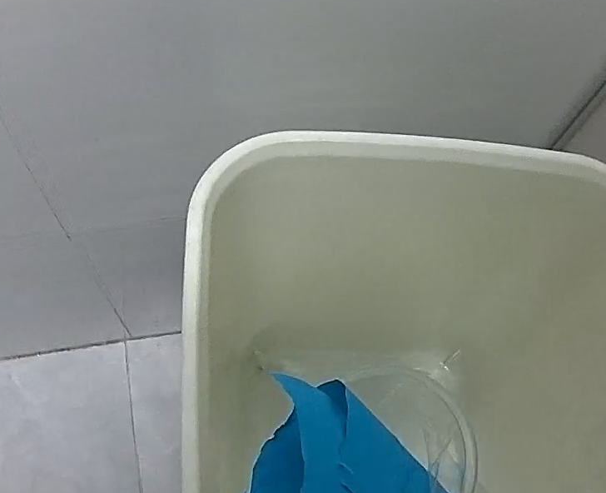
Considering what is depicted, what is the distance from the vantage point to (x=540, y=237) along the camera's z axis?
296 mm

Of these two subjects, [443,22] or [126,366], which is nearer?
[443,22]

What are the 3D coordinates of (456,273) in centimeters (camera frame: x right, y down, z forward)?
(8.5, 1.4, 33.5)

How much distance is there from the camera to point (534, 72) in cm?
31.9

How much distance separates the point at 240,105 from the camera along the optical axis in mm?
321

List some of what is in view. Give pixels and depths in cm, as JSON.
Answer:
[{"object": "white bin", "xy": [434, 156], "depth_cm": 25.8}]

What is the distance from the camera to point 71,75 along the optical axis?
0.888ft

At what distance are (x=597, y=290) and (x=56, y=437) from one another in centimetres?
58.1

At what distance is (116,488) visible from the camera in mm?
615

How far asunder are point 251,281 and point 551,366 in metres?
0.172

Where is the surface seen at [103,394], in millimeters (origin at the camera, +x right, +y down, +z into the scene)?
(-226, 159, 652)

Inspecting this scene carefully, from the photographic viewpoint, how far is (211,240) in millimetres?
234

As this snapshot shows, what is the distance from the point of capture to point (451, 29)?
28.4cm

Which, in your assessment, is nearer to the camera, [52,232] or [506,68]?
[506,68]

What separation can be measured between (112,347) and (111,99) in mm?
436

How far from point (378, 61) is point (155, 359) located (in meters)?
0.476

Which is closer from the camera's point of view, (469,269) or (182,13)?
(182,13)

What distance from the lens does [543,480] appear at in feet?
1.044
